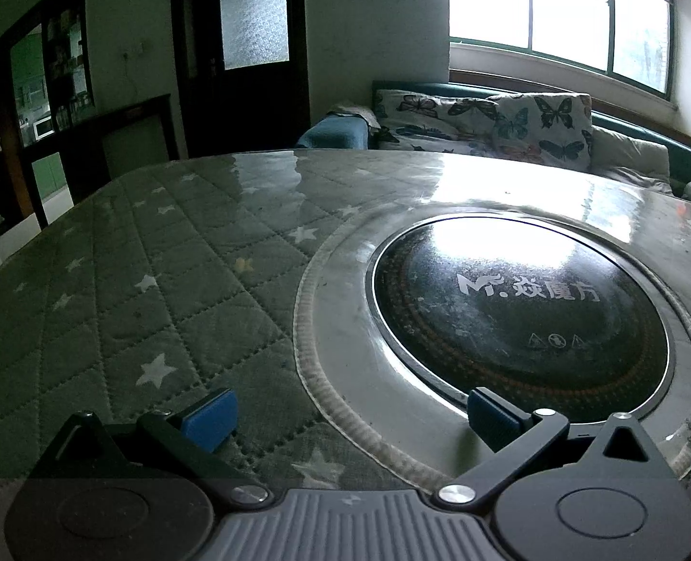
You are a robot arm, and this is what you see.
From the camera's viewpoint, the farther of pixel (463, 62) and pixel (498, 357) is pixel (463, 62).
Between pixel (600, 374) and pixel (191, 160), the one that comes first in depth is pixel (600, 374).
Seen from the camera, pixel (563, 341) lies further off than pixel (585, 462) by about 13 centimetres.
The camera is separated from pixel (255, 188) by 40 centimetres.
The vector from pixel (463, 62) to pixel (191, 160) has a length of 233 centimetres.
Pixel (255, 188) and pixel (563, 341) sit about 35 centimetres from each other.
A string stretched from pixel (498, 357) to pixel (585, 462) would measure 13 centimetres.
